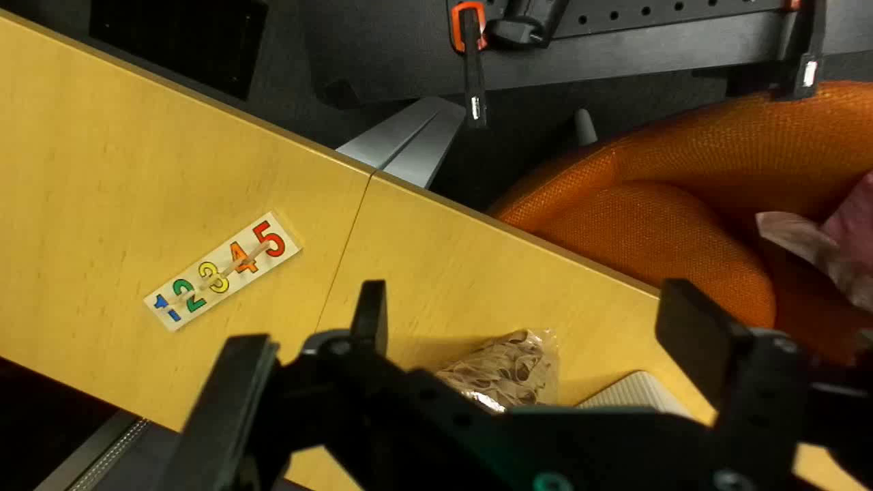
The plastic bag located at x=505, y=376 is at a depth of 485 millimeters.
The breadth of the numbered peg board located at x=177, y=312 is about 52 millimeters.
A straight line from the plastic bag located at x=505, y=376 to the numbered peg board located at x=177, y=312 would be 400 millimeters long.
